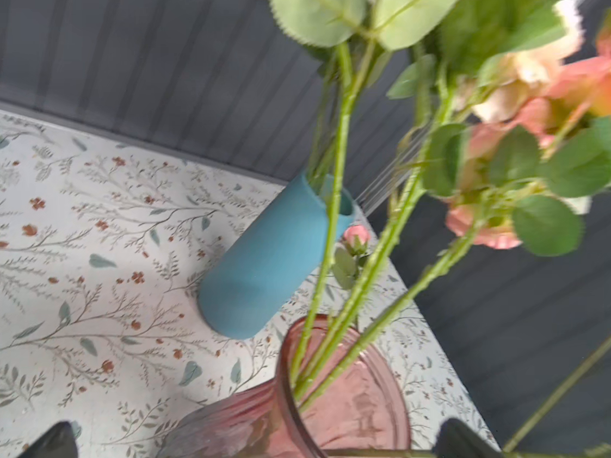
From the image, the width of the blue vase seen at x=275, y=254 is estimated at 8.3 cm.
Of the pink vase seen at x=242, y=454 and the blue vase seen at x=275, y=254, the lower depth value goes to the pink vase.
